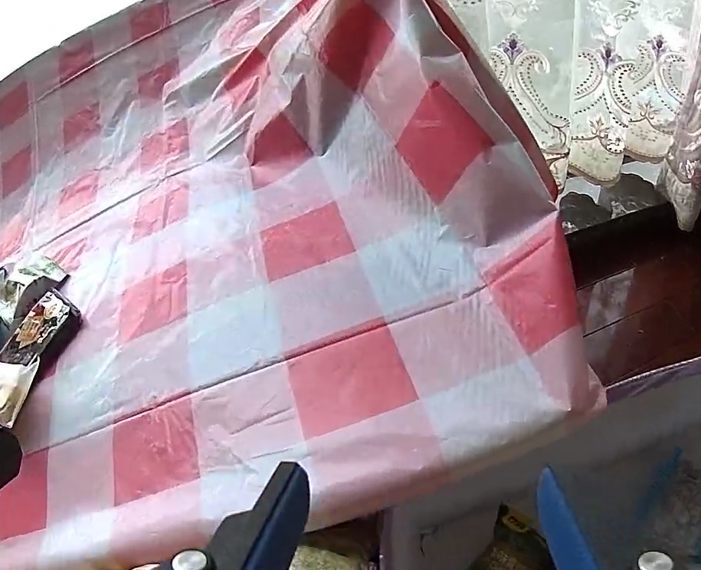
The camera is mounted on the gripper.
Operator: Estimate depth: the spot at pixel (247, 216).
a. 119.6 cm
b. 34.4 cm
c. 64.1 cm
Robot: b.
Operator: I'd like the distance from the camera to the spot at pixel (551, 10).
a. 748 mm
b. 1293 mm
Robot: a.
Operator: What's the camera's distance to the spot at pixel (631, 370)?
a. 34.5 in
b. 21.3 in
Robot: a.
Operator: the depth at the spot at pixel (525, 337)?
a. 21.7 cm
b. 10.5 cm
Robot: a.
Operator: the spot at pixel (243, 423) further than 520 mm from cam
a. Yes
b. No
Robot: b.
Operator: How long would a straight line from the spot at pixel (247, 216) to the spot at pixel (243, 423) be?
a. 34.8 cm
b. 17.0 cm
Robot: b.
